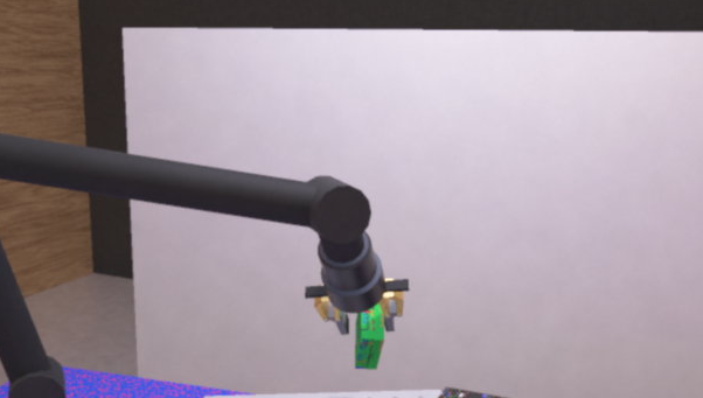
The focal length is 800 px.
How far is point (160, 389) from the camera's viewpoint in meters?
1.200

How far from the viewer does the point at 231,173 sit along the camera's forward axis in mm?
838

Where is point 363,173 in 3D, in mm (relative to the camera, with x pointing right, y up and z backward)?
(21, 45, -1407)

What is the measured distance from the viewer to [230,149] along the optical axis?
1.469 meters

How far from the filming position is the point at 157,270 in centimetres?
155.8

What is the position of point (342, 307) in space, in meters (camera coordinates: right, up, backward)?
(-0.010, -0.129, -0.952)

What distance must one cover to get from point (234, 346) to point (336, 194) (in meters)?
0.807

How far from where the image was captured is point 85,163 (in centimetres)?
82.0

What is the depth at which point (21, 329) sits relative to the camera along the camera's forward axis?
2.884 ft

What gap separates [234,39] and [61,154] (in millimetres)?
658

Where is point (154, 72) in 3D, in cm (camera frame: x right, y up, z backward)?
(-36.3, 23.2, -148.4)

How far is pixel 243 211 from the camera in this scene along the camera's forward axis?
2.743 feet

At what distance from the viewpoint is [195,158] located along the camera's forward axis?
1.492m

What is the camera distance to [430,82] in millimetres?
1348
